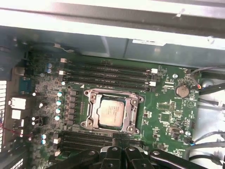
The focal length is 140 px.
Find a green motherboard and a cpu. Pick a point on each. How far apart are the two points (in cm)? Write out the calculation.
Green motherboard: pixel (168, 116), depth ≈ 24.1 cm
Cpu: pixel (111, 112), depth ≈ 23.6 cm
Difference in the image plane ≈ 10.1 cm
Depth difference = 24.1 - 23.6 = 0.5 cm
Distance = sqrt(difference in the image plane^2 + depth difference^2) = sqrt(10.1^2 + 0.5^2) = 10.1 cm
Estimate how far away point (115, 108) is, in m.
0.236
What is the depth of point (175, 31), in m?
0.090
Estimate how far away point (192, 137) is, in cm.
25.4
